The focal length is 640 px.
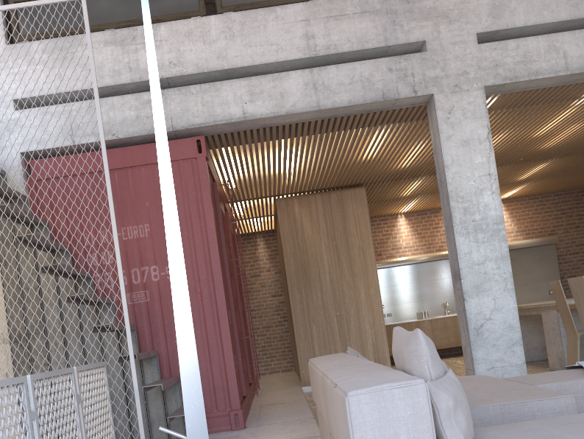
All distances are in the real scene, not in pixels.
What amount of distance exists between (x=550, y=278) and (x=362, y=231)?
229 inches

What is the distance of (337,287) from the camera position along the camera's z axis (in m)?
10.5

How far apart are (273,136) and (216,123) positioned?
0.92 meters

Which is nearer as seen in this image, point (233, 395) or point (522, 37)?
point (233, 395)

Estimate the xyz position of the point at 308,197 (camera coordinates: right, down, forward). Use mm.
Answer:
(268, -342, 10741)

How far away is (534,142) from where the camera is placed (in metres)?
9.84

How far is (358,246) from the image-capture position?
10623 mm

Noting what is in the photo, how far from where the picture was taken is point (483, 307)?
21.6ft

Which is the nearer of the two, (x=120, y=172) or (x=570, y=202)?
(x=120, y=172)

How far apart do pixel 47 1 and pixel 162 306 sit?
2.99 meters

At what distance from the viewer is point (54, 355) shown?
21.1ft

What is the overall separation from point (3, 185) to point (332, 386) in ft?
14.3

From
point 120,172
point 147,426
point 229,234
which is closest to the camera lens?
point 147,426

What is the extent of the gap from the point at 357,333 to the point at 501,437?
25.1ft

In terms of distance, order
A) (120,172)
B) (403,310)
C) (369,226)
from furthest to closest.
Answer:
1. (403,310)
2. (369,226)
3. (120,172)

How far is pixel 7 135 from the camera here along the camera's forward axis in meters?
6.79

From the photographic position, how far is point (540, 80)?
709cm

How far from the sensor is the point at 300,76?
696 cm

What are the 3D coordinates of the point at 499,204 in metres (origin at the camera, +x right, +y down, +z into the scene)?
(2.12, -0.14, 6.78)

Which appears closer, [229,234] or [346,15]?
[346,15]

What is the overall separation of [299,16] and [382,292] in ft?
26.6

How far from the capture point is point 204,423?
8.77 feet

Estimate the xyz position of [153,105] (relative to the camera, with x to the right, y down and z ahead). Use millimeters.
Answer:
(-606, -489, 2897)
